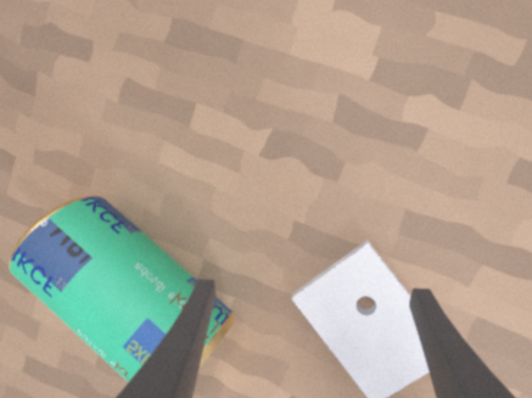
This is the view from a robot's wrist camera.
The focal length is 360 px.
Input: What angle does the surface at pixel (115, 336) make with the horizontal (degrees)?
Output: approximately 2 deg
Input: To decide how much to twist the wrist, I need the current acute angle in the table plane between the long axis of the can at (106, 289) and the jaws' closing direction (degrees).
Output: approximately 37 deg
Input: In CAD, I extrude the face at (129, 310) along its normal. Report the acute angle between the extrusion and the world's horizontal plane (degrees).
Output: approximately 62 deg
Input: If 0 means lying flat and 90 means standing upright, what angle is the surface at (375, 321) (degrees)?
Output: approximately 1 deg
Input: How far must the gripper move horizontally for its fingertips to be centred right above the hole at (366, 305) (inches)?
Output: approximately 2 inches
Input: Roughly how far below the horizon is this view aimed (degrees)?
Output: approximately 75 deg
